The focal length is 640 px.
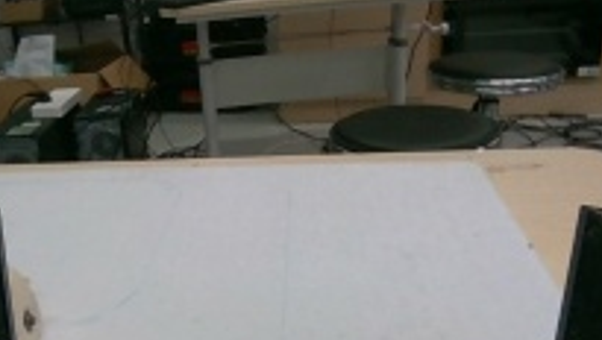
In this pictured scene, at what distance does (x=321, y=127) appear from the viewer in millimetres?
2681

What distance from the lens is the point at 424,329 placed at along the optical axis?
10.76 inches

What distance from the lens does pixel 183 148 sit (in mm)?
2444

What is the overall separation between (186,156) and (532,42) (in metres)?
1.38

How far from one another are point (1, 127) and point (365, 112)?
0.96 m

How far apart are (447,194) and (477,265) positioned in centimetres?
8.9

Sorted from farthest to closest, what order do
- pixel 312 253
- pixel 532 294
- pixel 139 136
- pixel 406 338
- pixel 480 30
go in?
pixel 480 30 → pixel 139 136 → pixel 312 253 → pixel 532 294 → pixel 406 338

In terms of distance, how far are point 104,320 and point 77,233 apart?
100mm

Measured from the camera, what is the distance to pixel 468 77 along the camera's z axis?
5.338ft

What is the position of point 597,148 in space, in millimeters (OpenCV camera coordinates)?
(1042, -72, 2434)

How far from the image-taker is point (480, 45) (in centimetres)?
252.2

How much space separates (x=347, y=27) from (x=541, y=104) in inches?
33.21

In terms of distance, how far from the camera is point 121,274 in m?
0.32

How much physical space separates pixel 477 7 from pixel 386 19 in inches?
13.24

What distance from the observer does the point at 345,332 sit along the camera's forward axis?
0.27m

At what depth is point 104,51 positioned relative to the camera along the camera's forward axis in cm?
287.5

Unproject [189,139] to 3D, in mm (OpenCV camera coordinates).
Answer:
(-457, -124, 2567)

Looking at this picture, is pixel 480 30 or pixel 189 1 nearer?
pixel 189 1

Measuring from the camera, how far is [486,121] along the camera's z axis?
1340mm

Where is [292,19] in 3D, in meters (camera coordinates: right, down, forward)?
(-0.045, -0.597, 2.596)

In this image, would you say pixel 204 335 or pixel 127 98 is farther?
pixel 127 98

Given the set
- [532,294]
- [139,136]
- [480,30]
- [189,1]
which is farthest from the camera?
[480,30]

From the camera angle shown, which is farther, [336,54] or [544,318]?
[336,54]
